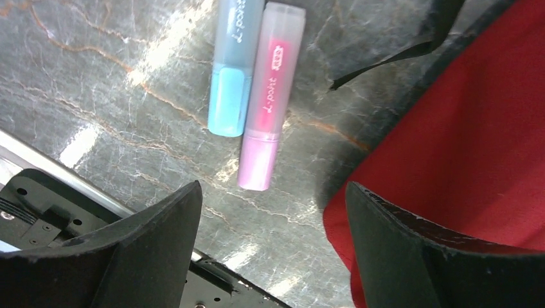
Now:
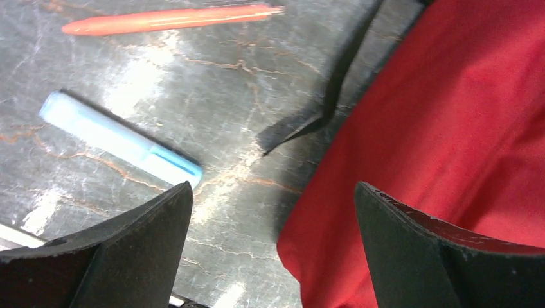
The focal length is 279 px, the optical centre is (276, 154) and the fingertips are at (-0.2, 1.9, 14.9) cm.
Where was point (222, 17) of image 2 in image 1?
out of view
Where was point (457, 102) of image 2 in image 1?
out of view
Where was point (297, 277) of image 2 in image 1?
[342, 255]
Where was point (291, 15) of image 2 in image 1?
out of view
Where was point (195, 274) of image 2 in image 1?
[218, 229]
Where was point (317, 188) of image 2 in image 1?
[394, 146]
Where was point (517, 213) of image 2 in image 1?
out of view
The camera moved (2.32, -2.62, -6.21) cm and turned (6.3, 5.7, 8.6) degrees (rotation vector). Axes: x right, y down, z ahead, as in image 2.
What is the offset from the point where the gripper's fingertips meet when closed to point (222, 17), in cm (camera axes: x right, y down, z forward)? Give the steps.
Same point in image 1: out of view, so can't triangulate
Depth ~ 19.5 cm
Right of the camera ~ -3.9 cm
Down from the camera ~ -9.7 cm
Offset = (right, down, depth) - fingertips = (-3.9, -9.7, 19.5) - (-0.2, 1.9, 14.9) = (-3.7, -11.6, 4.6) cm
Between the fingers? no
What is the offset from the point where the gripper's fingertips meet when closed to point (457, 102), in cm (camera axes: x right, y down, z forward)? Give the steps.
Same point in image 1: out of view, so can't triangulate
Depth ~ 16.6 cm
Right of the camera ~ 10.9 cm
Down from the camera ~ -3.2 cm
Offset = (right, down, depth) - fingertips = (10.9, -3.2, 16.6) - (-0.2, 1.9, 14.9) = (11.1, -5.1, 1.7) cm
Between the fingers? no
